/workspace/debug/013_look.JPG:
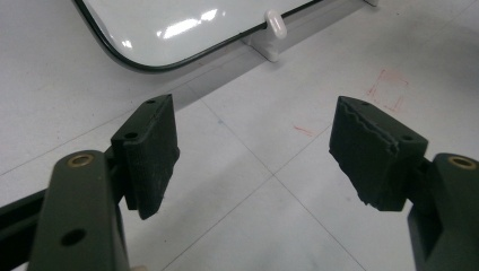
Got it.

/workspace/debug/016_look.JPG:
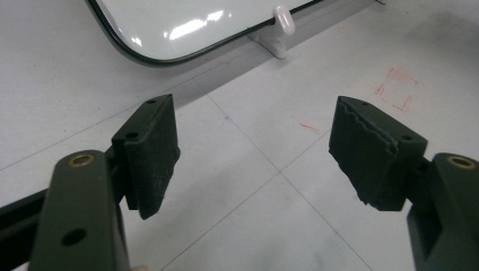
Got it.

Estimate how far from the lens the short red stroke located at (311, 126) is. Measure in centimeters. 17.3 cm.
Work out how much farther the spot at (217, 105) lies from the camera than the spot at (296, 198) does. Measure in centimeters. 2.8 cm.
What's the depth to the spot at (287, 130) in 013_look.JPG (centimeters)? 17.2 cm.
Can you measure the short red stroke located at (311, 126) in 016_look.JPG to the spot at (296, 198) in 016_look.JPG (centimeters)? 5.4 cm.
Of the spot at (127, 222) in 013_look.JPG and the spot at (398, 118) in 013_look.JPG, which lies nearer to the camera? The spot at (127, 222) in 013_look.JPG.
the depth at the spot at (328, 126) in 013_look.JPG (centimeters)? 17.8 cm.
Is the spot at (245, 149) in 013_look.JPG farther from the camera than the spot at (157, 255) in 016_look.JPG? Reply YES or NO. YES.
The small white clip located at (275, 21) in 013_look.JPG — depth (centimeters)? 18.1 cm.
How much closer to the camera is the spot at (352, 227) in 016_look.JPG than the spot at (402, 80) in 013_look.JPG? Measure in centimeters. 7.9 cm.
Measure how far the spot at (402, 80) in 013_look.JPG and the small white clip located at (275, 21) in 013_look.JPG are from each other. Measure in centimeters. 13.0 cm.
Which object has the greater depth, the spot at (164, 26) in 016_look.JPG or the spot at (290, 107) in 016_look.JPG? The spot at (290, 107) in 016_look.JPG.
